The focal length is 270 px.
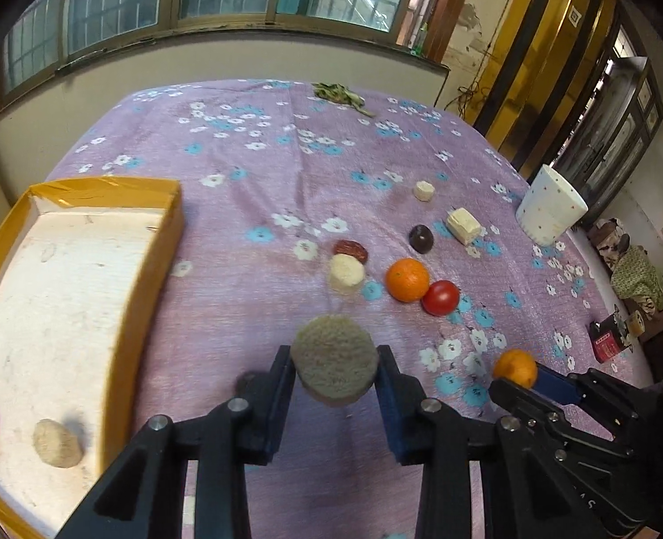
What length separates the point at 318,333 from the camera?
10.5cm

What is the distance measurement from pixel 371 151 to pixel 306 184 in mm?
144

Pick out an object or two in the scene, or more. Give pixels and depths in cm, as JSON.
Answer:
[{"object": "desk", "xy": [257, 207], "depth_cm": 24.5}, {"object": "yellow tray", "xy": [160, 243], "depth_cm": 16.8}, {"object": "tan round slice", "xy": [335, 360], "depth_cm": 10.1}]

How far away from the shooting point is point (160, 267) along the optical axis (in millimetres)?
172

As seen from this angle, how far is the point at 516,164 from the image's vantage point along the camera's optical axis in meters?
1.195

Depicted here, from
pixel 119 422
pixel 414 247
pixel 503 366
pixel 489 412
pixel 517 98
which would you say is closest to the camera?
pixel 119 422

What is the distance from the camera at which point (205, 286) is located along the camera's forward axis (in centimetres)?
18.9

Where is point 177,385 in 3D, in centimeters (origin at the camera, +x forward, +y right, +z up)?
(14.2, -9.8, -7.2)

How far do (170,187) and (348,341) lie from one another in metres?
0.201

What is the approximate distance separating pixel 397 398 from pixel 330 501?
4.08 inches

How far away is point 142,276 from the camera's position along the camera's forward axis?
0.470 ft

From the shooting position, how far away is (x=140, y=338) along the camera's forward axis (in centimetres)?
14.1

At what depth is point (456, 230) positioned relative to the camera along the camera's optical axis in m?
0.277

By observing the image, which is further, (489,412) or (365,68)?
(365,68)

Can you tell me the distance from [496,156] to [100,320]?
72.4 cm

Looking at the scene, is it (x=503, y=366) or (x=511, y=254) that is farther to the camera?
(x=511, y=254)

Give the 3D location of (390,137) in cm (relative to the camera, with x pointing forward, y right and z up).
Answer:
(41.9, 10.0, 22.6)

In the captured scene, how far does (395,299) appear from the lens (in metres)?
0.216
